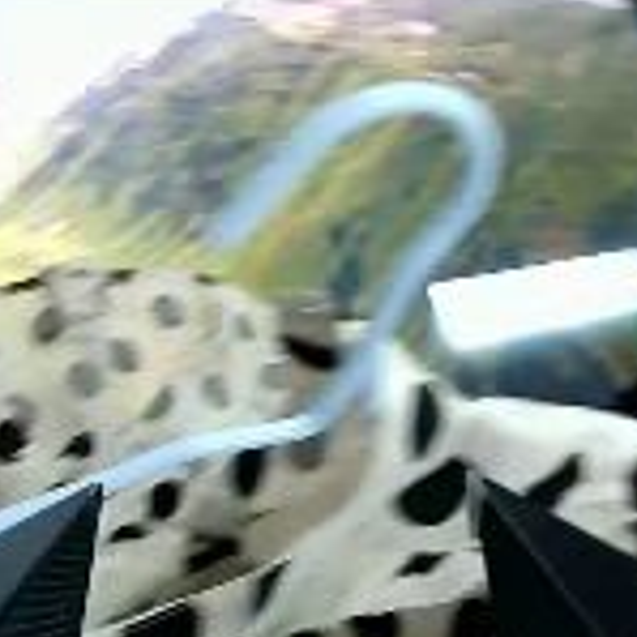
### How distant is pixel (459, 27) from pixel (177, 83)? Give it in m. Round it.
Roughly 0.35 m.

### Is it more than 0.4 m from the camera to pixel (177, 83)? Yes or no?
Yes.

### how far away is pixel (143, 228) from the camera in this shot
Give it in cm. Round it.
Around 77 cm.

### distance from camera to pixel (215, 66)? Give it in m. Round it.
Pixel (215, 66) sits about 0.89 m away.

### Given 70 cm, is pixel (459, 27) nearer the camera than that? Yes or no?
No.

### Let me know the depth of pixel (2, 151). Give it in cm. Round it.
It's roughly 75 cm from the lens.

